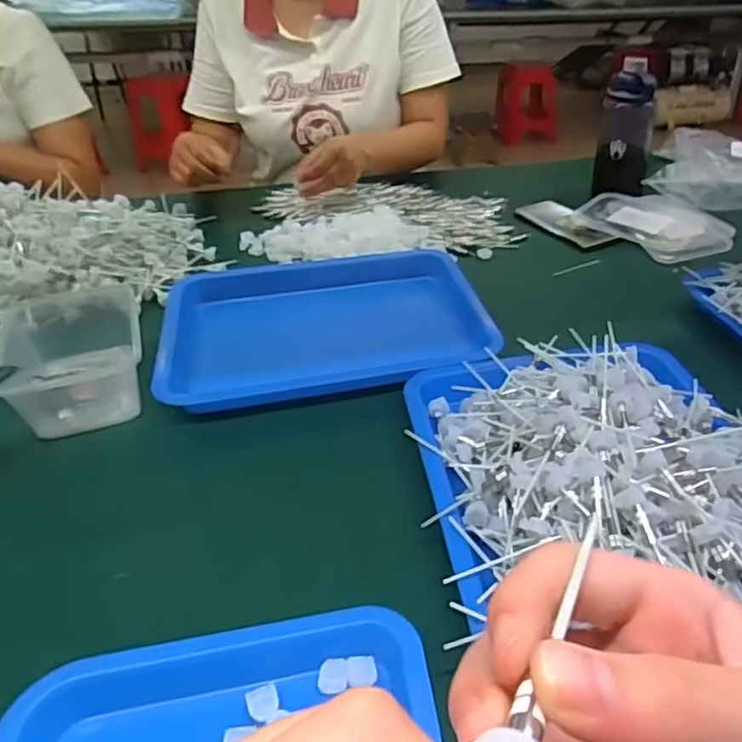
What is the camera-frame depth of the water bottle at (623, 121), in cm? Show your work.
Edge pixels: (634, 64), (616, 192)
Real span parallel to the image plane ≈ 20.3 cm
Span in pixels = √((634 − 616)² + (192 − 64)²) = 129 px
Focal length ≈ 640 px
Depth = focal length × real span ÷ span in pixels = 640 × 20.3 ÷ 129 = 100.7 cm
